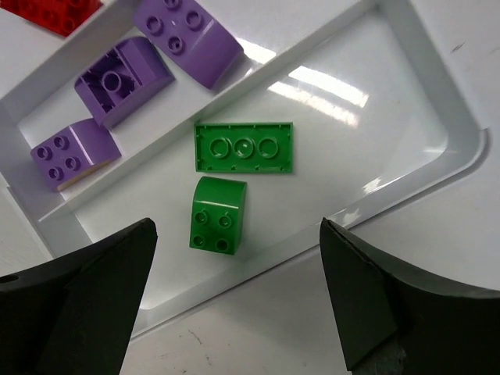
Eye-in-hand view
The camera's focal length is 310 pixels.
Input: To slide the white tray at pixel (353, 70) away from the centre of the photo, which side of it should I push, right or left?
Output: left
Input: If the camera wanted to lean toward the white tray at pixel (353, 70), which way would it lean, left or right?
Output: right
